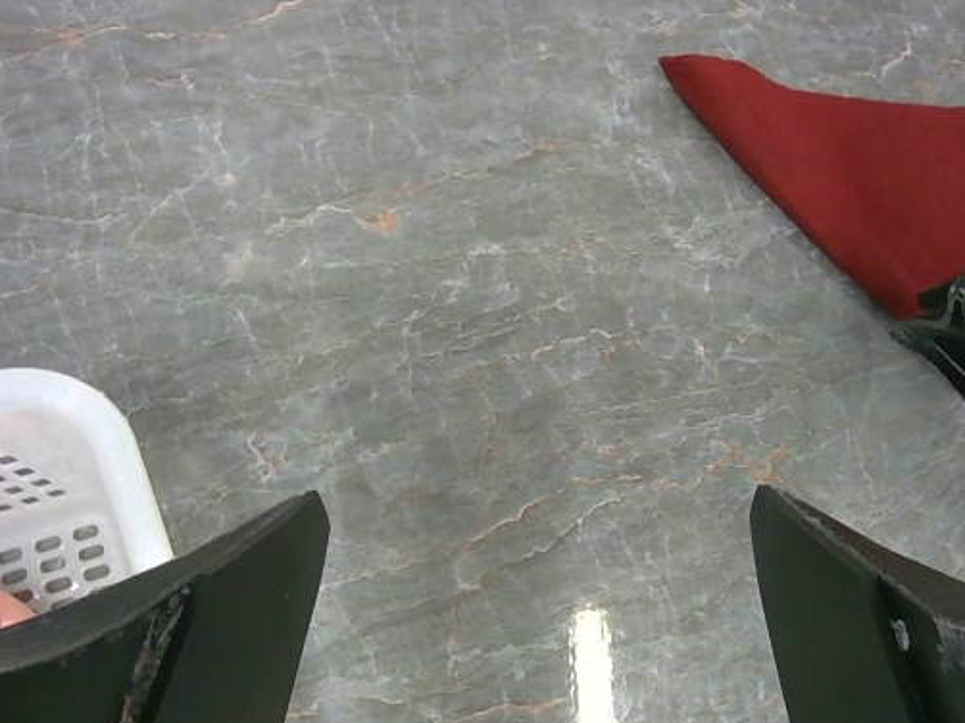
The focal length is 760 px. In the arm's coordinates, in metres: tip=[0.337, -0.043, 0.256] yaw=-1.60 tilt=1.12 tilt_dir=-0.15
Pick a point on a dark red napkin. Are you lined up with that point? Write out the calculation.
Dark red napkin: pixel (869, 174)
Going straight down, the gripper lands at: (430, 560)
Gap right in the picture ≈ 0.277 m
Gap up in the picture ≈ 0.247 m
Picture right, in the arm's axes = (cos(yaw), sin(yaw)) = (cos(-1.60), sin(-1.60)) = (-0.029, -1.000)
Picture up, in the arm's axes = (-sin(yaw), cos(yaw)) = (1.000, -0.029)
Move = gap right × picture right + gap up × picture up = 0.277 × (-0.029, -1.000) + 0.247 × (1.000, -0.029) = (0.239, -0.284) m
Target = tip + move = (0.337, -0.043) + (0.239, -0.284) = (0.576, -0.327) m
Length of the move = √(0.239² + (-0.284)²) = 0.371 m
Lined up (within 0.02 m)? 0.371 ≥ 0.02, so no
